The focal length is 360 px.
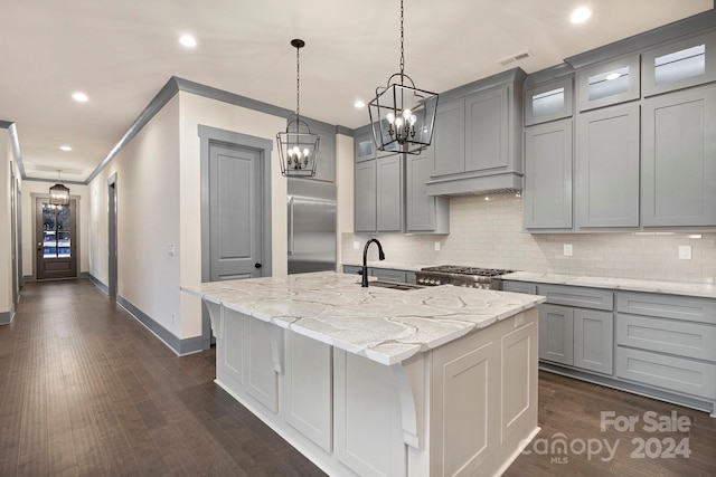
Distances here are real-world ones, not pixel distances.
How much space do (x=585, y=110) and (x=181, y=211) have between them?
4007 mm

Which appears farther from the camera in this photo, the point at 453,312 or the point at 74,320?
the point at 74,320

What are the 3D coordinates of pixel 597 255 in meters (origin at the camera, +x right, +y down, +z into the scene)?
(2.29, 0.16, 3.46)

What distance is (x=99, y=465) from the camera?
202 cm

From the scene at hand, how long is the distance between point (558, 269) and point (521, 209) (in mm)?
740

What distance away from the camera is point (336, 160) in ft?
17.6

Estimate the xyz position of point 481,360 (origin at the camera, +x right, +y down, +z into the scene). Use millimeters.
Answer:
(591, 583, 1729)

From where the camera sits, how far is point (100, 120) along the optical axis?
5.00 m

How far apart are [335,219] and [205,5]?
320cm

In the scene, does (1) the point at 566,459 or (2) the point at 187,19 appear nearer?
(1) the point at 566,459

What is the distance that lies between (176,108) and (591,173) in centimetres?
412

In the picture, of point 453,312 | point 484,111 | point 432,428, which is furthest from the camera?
point 484,111

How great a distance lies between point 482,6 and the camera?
8.38 ft

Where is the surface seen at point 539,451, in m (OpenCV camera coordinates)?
(1.05, 1.23, 2.09)

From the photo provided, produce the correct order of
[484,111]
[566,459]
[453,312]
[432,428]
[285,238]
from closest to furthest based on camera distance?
1. [432,428]
2. [453,312]
3. [566,459]
4. [484,111]
5. [285,238]

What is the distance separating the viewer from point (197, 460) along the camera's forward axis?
2049 millimetres

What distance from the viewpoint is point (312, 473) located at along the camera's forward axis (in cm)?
194

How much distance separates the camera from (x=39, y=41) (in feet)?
9.73

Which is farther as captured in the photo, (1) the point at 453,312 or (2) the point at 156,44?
(2) the point at 156,44

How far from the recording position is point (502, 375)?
189cm

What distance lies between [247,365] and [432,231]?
2.77 metres

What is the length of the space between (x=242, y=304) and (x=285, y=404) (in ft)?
2.48

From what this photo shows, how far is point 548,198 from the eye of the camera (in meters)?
3.51
